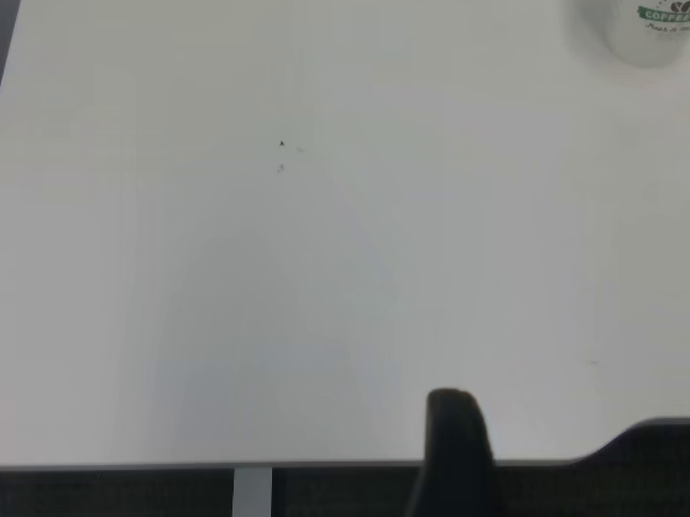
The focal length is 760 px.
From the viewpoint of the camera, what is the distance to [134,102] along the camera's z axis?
0.578m

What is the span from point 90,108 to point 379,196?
0.750ft

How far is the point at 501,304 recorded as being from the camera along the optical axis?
1.657 ft

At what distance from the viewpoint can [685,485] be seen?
1.247 m

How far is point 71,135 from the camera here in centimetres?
56.4

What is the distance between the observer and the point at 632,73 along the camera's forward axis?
59.1cm

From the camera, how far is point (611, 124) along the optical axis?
57.0 centimetres

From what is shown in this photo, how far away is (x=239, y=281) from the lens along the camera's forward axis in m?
0.512

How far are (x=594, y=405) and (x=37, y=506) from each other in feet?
3.475

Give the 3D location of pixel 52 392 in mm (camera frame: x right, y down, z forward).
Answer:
(-184, 85, 478)

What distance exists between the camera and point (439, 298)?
50.7 cm

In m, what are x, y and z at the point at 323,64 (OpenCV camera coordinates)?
(-0.017, -0.151, 0.594)

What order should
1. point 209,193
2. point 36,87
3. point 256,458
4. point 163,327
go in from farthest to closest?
point 36,87
point 209,193
point 163,327
point 256,458

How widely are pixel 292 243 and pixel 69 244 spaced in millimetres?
153

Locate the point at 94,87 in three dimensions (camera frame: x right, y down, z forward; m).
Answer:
(-0.191, -0.131, 0.584)

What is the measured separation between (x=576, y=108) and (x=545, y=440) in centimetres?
25.6

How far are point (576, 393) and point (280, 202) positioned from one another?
238mm

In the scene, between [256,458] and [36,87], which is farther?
[36,87]

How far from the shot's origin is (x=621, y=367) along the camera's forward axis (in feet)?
1.596

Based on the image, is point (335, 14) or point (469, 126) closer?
point (469, 126)

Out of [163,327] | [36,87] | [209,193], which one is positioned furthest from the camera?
[36,87]

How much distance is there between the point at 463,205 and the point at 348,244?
0.087 metres

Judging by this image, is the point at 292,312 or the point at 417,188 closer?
the point at 292,312
